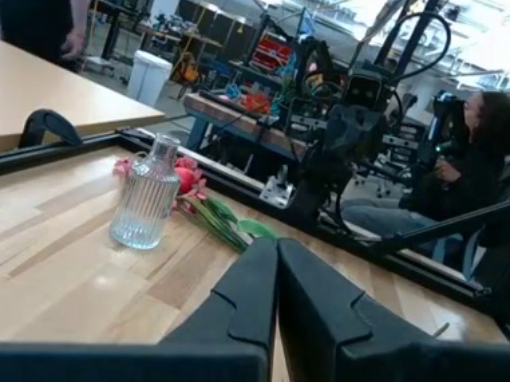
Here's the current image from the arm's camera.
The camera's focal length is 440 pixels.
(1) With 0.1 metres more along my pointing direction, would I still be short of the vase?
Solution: Yep
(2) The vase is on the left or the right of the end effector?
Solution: Left
